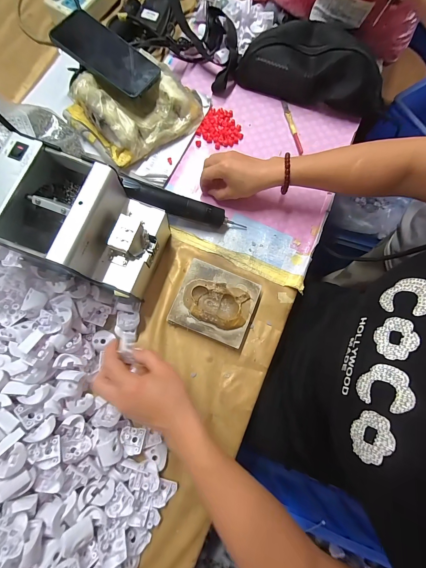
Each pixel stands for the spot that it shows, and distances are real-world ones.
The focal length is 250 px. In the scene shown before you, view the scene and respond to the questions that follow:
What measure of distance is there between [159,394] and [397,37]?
0.77 m

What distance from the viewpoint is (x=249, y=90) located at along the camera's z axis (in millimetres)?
507

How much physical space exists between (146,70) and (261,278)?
1.328ft

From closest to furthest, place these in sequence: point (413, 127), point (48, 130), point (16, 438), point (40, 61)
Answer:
point (16, 438) < point (48, 130) < point (40, 61) < point (413, 127)

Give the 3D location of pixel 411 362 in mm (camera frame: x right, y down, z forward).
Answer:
(147, 58, 187)

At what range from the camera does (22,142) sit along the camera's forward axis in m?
0.29

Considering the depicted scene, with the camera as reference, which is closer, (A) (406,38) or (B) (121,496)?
(B) (121,496)

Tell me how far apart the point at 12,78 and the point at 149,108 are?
1.063 ft

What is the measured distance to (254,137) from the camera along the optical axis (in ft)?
1.56

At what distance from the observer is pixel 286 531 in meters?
0.25

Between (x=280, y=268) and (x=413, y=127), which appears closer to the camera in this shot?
(x=280, y=268)

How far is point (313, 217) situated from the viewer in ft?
1.48

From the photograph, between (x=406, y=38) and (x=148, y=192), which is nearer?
(x=148, y=192)

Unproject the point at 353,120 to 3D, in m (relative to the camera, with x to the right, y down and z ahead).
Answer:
(0.278, -0.323, 0.499)

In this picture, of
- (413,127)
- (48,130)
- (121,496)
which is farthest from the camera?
(413,127)

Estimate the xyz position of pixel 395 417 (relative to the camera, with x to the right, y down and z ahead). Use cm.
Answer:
(12.9, 9.4, 17.9)

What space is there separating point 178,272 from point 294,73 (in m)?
0.41

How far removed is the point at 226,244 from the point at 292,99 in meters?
0.33

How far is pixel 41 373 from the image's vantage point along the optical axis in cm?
32.1

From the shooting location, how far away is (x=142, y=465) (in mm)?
333

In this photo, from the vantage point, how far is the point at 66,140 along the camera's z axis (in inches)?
17.00

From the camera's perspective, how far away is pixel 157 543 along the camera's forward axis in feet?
1.10

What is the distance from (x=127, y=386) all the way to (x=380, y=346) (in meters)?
0.24
